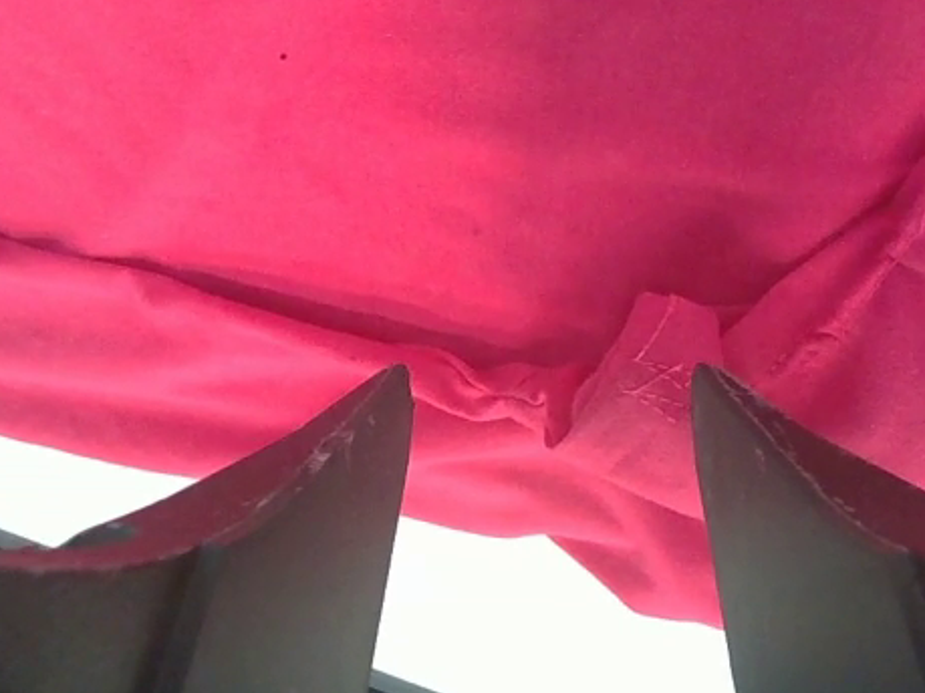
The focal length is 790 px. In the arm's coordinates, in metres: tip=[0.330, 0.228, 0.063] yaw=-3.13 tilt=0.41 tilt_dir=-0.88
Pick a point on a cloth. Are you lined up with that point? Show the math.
Cloth: at (551, 103)
Going straight down, the gripper lands at: (604, 259)
Error right in the image ≈ -0.012 m
Error up in the image ≈ 0.038 m
Image right, in the arm's axes = (cos(yaw), sin(yaw)) = (cos(-3.13), sin(-3.13)) = (-1.000, -0.012)
Image up, in the arm's axes = (-sin(yaw), cos(yaw)) = (0.012, -1.000)
Move = error right · image right + error up · image up = -0.012 · (-1.000, -0.012) + 0.038 · (0.012, -1.000) = (0.012, -0.038) m
Target = tip + move = (0.330, 0.228) + (0.012, -0.038) = (0.342, 0.190) m
Length of the move = √(0.012² + (-0.038)²) = 0.040 m
Lined up (within 0.02 m)? 0.040 ≥ 0.02, so no
